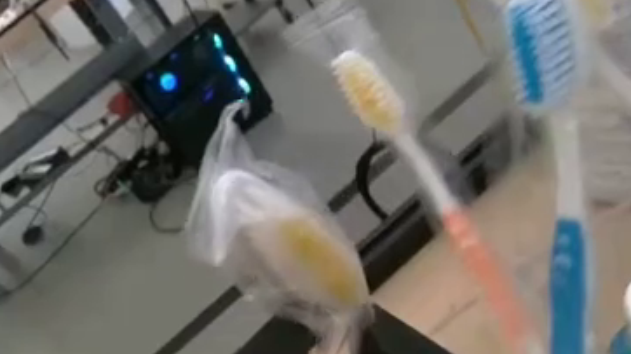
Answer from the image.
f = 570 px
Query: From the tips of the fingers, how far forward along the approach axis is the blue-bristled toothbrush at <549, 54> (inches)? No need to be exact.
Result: 2 inches
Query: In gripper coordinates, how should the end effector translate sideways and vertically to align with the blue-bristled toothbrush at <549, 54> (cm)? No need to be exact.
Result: right: 6 centimetres, up: 5 centimetres
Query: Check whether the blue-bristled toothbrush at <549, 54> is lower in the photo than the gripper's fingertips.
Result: no
